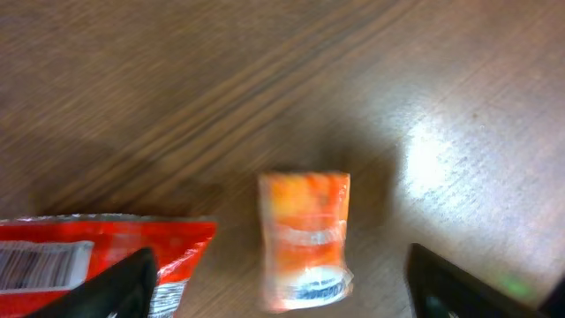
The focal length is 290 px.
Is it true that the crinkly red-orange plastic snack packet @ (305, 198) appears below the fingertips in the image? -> No
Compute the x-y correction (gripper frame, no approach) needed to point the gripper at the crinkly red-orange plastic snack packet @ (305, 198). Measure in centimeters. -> Right: 1.3 cm, down: 2.1 cm
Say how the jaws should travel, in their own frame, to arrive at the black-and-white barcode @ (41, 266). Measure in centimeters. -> Left: 9.7 cm, down: 1.7 cm, forward: 1.3 cm
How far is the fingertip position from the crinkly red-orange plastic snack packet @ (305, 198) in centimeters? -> 7.3 cm
